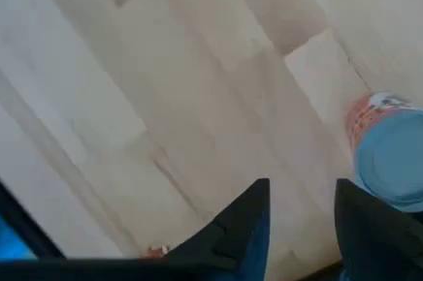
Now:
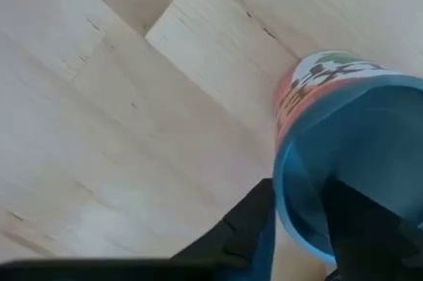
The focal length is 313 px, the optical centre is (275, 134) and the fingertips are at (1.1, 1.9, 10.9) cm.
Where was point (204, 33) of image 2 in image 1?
[318, 64]
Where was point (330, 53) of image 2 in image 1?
[393, 94]
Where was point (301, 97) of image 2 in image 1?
[377, 113]
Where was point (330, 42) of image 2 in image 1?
[394, 87]
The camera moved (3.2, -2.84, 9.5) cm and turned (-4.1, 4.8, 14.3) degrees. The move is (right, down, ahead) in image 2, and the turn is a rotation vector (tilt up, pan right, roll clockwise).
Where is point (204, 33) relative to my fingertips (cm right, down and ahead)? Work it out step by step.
Match in image 1: (318, 64)
Lens distortion: small
Corrected for the turn = (318, 64) rotated by (4.1, -4.8, -14.3) degrees = (271, 35)
Disparity in x = 271 − 204 = 67 px
Pixels from centre = 271 − 275 = -4 px
Depth = (focal length × move right − pixels from centre × move ahead) ÷ disparity = (313 × 3.2 − (-4) × 9.5) ÷ 67 = (1001.6 − (-38)) ÷ 67 = 1039.6 ÷ 67 = 15.5 cm
Right of the camera = (x − centre x) × depth ÷ focal length = (204 − 275) × 15.5 ÷ 313 = -3.5 cm
Down from the camera = (y − centre y) × depth ÷ focal length = (33 − 134) × 15.5 ÷ 313 = -5.0 cm
From the fingertips = (right, down, depth) − fingertips = (-3.5, -5.0, 15.5) − (1.1, 1.9, 10.9) = (-4.6, -6.9, 4.6) cm
Between the fingers? no
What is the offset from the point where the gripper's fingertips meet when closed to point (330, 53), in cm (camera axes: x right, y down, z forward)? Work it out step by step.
Match in image 1: (393, 94)
Lens distortion: small
Corrected for the turn = (393, 94) rotated by (4.1, -4.8, -14.3) degrees = (350, 48)
Disparity in x = 350 − 330 = 20 px
Pixels from centre = 350 − 275 = 75 px
Depth = (focal length × move right − pixels from centre × move ahead) ÷ disparity = (313 × 3.2 − 75 × 9.5) ÷ 20 = (1001.6 − 712.5) ÷ 20 = 289.1 ÷ 20 = 14.5 cm
Right of the camera = (x − centre x) × depth ÷ focal length = (330 − 275) × 14.5 ÷ 313 = 2.5 cm
Down from the camera = (y − centre y) × depth ÷ focal length = (53 − 134) × 14.5 ÷ 313 = -3.8 cm
From the fingertips = (right, down, depth) − fingertips = (2.5, -3.8, 14.5) − (1.1, 1.9, 10.9) = (1.4, -5.7, 3.6) cm
Between the fingers? no
